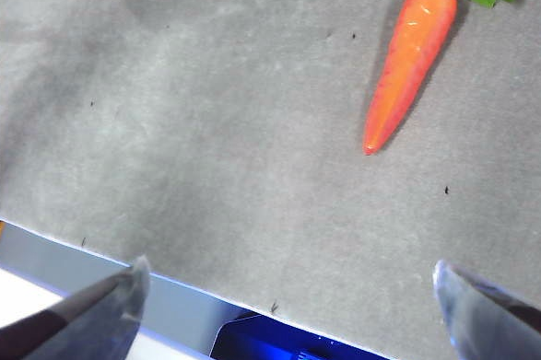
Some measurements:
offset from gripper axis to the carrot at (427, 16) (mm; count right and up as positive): [101, 83]
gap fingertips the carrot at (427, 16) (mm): 264
